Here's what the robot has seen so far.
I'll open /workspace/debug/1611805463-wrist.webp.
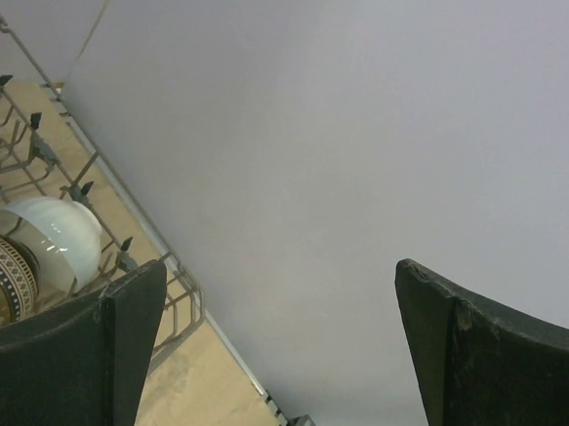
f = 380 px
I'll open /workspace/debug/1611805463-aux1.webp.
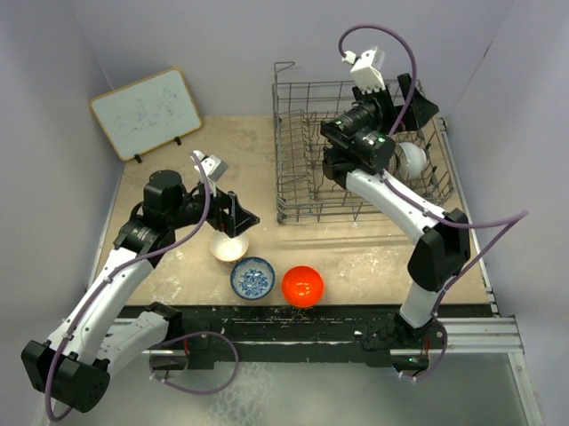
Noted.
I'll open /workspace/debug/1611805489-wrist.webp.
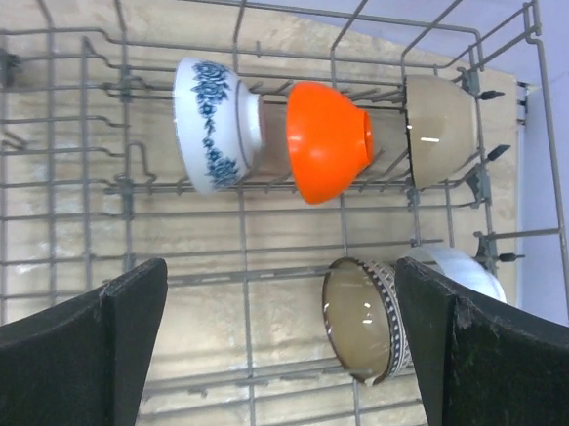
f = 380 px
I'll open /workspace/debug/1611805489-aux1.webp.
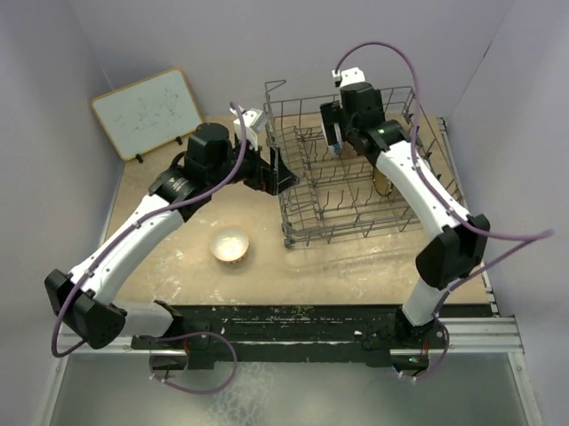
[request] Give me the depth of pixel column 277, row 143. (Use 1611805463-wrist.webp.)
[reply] 518 mm
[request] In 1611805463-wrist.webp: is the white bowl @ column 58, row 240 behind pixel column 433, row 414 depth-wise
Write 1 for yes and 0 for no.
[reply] 1
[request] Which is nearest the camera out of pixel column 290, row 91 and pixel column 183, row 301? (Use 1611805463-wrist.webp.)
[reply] pixel column 290, row 91
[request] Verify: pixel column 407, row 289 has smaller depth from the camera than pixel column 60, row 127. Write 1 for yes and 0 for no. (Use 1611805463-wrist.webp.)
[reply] 1
